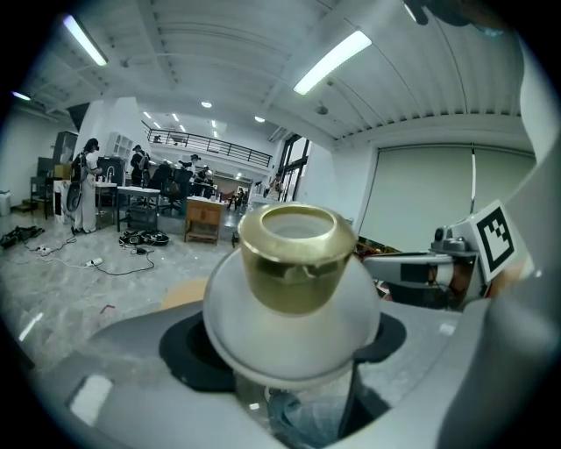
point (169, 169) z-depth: 7.3ft
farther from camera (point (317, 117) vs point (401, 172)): Point (317, 117)
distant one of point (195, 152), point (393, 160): Point (195, 152)
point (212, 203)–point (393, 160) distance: 10.2ft
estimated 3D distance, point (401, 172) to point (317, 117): 5.9ft
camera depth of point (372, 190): 6.8ft
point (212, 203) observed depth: 6.3ft
